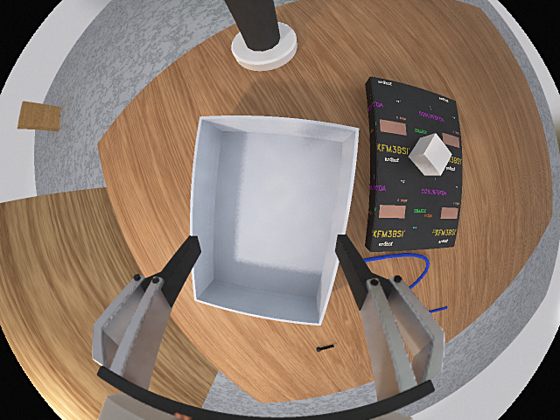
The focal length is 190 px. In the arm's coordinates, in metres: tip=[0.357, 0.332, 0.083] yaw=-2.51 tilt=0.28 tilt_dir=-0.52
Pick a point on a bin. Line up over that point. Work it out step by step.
Bin: at (269, 213)
Spot straight below the gripper: (280, 218)
Gap right in the image ≈ -0.013 m
Gap up in the image ≈ 0.006 m
Image right, in the arm's axes = (cos(yaw), sin(yaw)) = (cos(-2.51), sin(-2.51)) = (-0.807, -0.590)
Image up, in the arm's axes = (-sin(yaw), cos(yaw)) = (0.590, -0.807)
Move = gap right × image right + gap up × image up = -0.013 × (-0.807, -0.590) + 0.006 × (0.590, -0.807) = (0.014, 0.003) m
Target = tip + move = (0.357, 0.332) + (0.014, 0.003) = (0.371, 0.335) m
Length of the move = √(0.014² + 0.003²) = 0.014 m
Lined up already (within 0.02 m)? 0.014 < 0.02, so yes
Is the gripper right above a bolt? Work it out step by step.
Bolt: at (324, 347)
Spot straight below the gripper: (280, 218)
Gap right in the image ≈ 0.072 m
Gap up in the image ≈ -0.225 m
Image right, in the arm's axes = (cos(yaw), sin(yaw)) = (cos(-2.51), sin(-2.51)) = (-0.807, -0.590)
Image up, in the arm's axes = (-sin(yaw), cos(yaw)) = (0.590, -0.807)
Move = gap right × image right + gap up × image up = 0.072 × (-0.807, -0.590) + (-0.225) × (0.590, -0.807) = (-0.191, 0.139) m
Target = tip + move = (0.357, 0.332) + (-0.191, 0.139) = (0.166, 0.471) m
Length of the move = √((-0.191)² + 0.139²) = 0.236 m
Lined up (within 0.02 m)? 0.236 ≥ 0.02, so no
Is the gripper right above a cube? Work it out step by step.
Cube: at (430, 155)
Spot straight below the gripper: (280, 218)
Gap right in the image ≈ 0.166 m
Gap up in the image ≈ 0.078 m
Image right, in the arm's axes = (cos(yaw), sin(yaw)) = (cos(-2.51), sin(-2.51)) = (-0.807, -0.590)
Image up, in the arm's axes = (-sin(yaw), cos(yaw)) = (0.590, -0.807)
Move = gap right × image right + gap up × image up = 0.166 × (-0.807, -0.590) + 0.078 × (0.590, -0.807) = (-0.088, -0.161) m
Target = tip + move = (0.357, 0.332) + (-0.088, -0.161) = (0.269, 0.171) m
Length of the move = √((-0.088)² + (-0.161)²) = 0.183 m
Lined up (within 0.02 m)? 0.183 ≥ 0.02, so no
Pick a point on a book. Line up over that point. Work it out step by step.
Book: at (398, 181)
Spot straight below the gripper: (280, 218)
Gap right in the image ≈ 0.141 m
Gap up in the image ≈ 0.048 m
Image right, in the arm's axes = (cos(yaw), sin(yaw)) = (cos(-2.51), sin(-2.51)) = (-0.807, -0.590)
Image up, in the arm's axes = (-sin(yaw), cos(yaw)) = (0.590, -0.807)
Move = gap right × image right + gap up × image up = 0.141 × (-0.807, -0.590) + 0.048 × (0.590, -0.807) = (-0.085, -0.122) m
Target = tip + move = (0.357, 0.332) + (-0.085, -0.122) = (0.272, 0.210) m
Length of the move = √((-0.085)² + (-0.122)²) = 0.149 m
Lined up already (within 0.02 m)? 0.149 ≥ 0.02, so no
